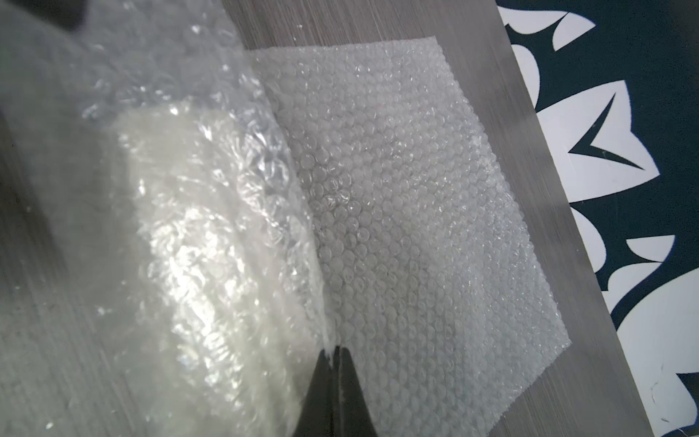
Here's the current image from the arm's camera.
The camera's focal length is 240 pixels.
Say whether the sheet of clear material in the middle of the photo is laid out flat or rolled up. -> laid out flat
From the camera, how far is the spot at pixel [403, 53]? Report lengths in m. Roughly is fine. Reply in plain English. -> It's 0.22 m away.
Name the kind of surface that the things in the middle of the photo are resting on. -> a grey-brown wood-grain surface
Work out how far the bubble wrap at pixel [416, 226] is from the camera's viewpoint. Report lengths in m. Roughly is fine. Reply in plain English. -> 0.19 m from the camera.
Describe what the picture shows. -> A flat sheet of clear bubble wrap lies on a grey-brown wood-grain surface, with a blurry bubble-wrapped bundle closer to the camera on the left, a dark gripper tip at the bottom, and a dark green and white leaf-like pattern on the right.
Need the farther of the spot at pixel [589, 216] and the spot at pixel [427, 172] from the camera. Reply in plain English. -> The spot at pixel [589, 216] is farther.
